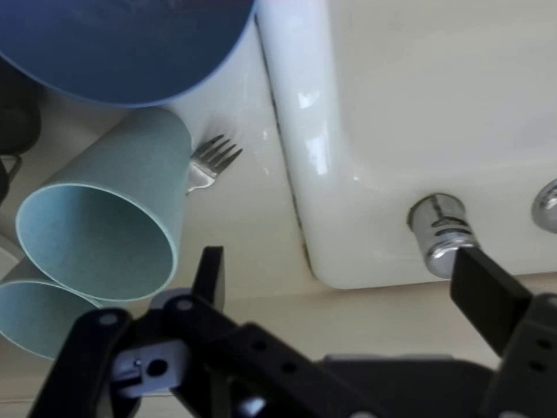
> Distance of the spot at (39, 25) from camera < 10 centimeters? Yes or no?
No.
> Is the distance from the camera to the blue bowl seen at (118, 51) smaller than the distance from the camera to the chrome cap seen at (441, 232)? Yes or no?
Yes.
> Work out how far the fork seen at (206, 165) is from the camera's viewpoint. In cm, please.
That's 34.4 centimeters.
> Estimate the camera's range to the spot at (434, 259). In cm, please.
Depth: 31.9 centimeters.
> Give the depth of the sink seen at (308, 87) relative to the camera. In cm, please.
Roughly 29.6 centimeters from the viewpoint.
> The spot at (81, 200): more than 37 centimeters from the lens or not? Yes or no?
No.
